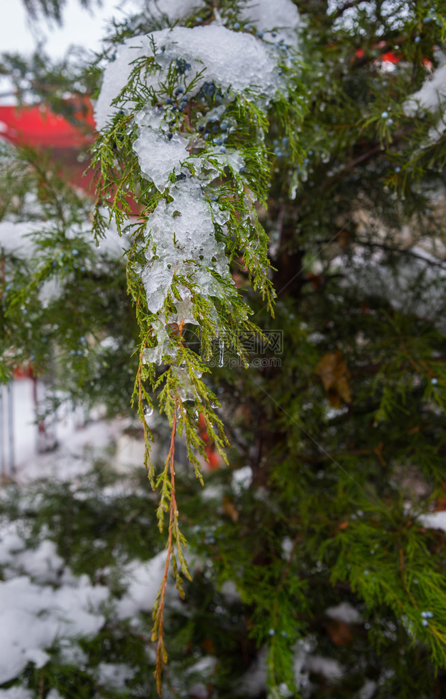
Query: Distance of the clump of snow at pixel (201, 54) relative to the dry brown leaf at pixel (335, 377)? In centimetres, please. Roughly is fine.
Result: 29
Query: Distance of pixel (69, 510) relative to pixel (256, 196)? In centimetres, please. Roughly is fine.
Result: 44
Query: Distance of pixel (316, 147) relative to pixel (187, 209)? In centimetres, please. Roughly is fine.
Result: 19
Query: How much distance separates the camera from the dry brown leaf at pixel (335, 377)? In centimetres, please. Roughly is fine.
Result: 46
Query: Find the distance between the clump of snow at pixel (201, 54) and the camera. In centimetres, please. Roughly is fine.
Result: 30
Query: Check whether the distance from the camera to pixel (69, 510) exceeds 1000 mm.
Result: No
